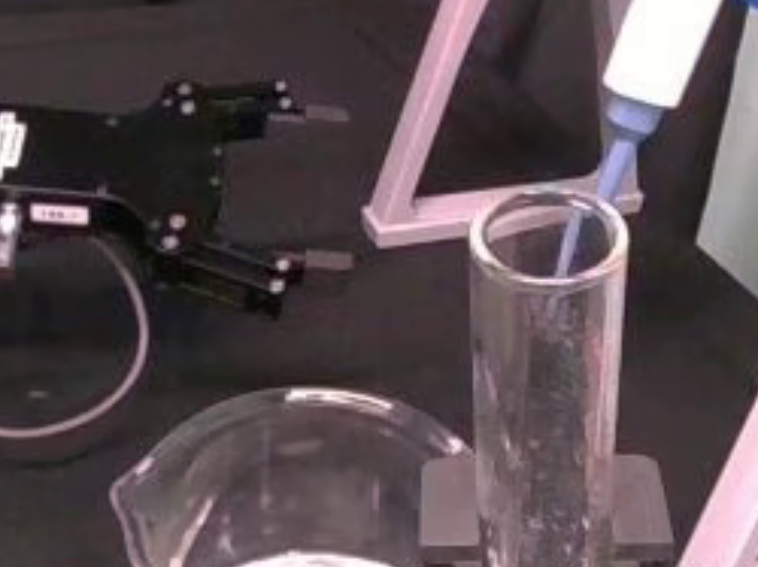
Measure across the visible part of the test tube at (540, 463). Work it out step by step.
Actual size ≈ 1.5 cm
Edge pixels: (477, 463), (610, 463)
Size in pixels = 610 - 477 = 133 px
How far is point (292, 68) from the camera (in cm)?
82.2
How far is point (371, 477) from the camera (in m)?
0.35
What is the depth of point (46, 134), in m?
0.46
